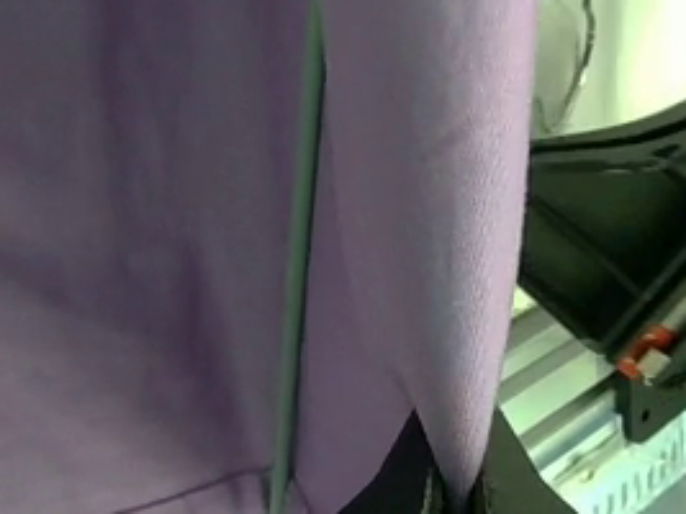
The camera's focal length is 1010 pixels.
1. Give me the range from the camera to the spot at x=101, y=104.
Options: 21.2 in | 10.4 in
10.4 in
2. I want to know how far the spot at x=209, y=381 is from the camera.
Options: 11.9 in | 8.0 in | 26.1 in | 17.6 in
11.9 in
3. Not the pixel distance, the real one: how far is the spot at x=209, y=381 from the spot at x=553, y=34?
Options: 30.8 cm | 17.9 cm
17.9 cm
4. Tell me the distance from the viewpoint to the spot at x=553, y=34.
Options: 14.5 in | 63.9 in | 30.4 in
14.5 in
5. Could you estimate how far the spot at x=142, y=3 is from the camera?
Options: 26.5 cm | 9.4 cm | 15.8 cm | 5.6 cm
26.5 cm
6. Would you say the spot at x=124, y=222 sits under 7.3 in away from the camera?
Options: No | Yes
No
